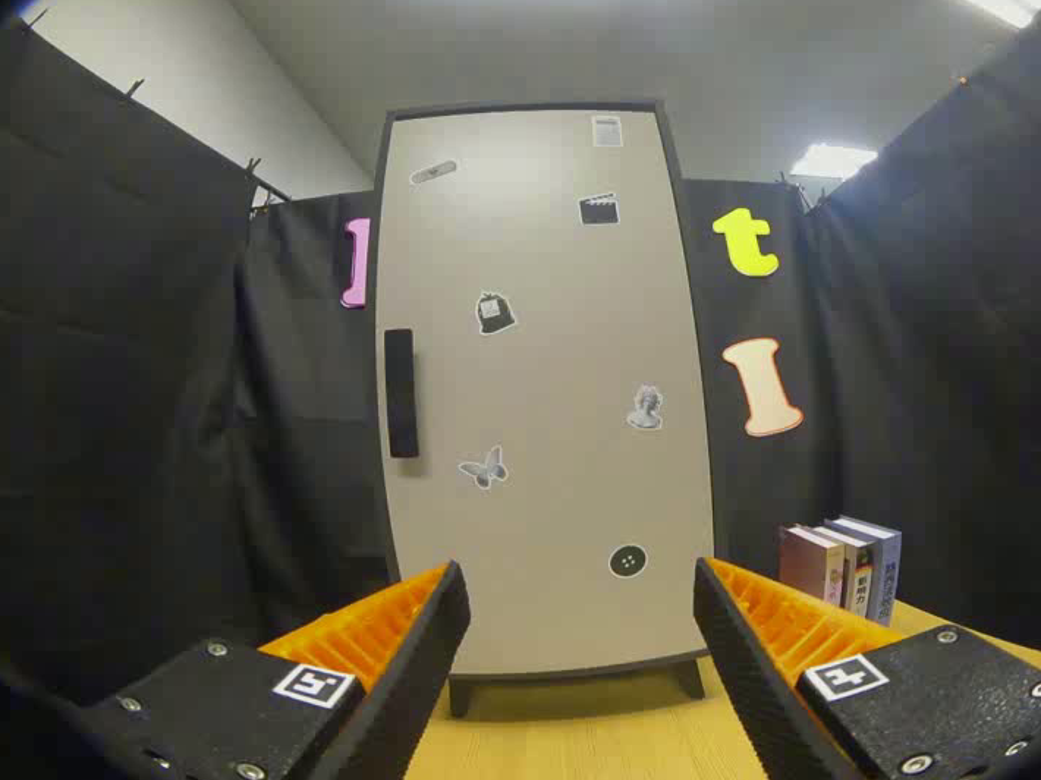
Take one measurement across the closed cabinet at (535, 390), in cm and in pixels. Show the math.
Physical span ≈ 33.6 cm
Opposite edges: (384, 402), (700, 378)
Apparent span = √((700 − 384)² + (402 − 378)²) = 317 px
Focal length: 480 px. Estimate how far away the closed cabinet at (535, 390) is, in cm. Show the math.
Distance = focal length × physical span ÷ apparent span = 480 × 33.6 ÷ 317 = 50.9 cm
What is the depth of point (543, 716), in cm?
46.3
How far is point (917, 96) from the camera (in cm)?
195.1
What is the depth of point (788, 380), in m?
1.323
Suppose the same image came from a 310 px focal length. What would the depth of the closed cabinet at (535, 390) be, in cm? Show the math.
Distance = focal length × physical span ÷ apparent span = 310 × 33.6 ÷ 317 = 32.9 cm
